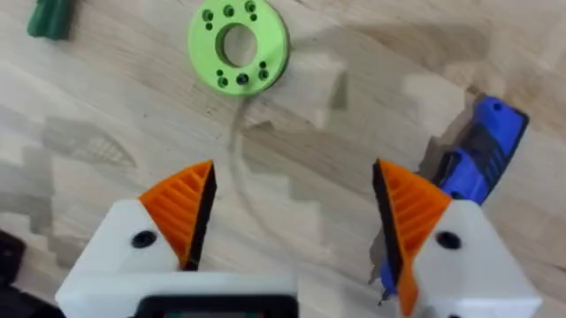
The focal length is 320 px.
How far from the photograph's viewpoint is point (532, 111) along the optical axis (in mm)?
298

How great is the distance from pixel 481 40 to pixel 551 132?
0.11 meters

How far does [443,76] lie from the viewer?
0.972ft

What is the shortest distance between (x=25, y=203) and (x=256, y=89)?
12.04 inches

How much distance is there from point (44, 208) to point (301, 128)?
30.9 cm

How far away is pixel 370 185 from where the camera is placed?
33.1 centimetres

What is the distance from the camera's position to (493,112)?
0.886 ft

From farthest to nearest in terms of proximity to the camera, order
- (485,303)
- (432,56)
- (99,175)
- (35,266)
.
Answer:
1. (35,266)
2. (99,175)
3. (432,56)
4. (485,303)

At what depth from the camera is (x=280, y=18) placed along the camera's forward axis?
0.29 meters

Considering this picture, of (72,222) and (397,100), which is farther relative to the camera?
(72,222)

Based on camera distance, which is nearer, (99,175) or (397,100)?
(397,100)

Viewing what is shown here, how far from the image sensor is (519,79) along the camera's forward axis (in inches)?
11.47

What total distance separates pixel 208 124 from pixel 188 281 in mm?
228

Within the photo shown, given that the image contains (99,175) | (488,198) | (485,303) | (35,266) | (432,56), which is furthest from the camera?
(35,266)

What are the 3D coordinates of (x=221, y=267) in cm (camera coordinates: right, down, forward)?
(-7.5, 13.0, 37.2)

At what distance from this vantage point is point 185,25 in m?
0.30

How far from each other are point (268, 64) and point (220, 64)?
4.3 centimetres

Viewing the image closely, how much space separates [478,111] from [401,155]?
7.5 cm

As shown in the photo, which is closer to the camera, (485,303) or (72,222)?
(485,303)

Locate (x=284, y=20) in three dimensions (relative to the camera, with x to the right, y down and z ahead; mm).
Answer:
(-2, -122, 295)

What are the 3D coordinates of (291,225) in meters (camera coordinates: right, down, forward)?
(0.005, 0.078, 0.350)

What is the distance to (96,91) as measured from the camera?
0.33m

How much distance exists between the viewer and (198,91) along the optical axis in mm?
319
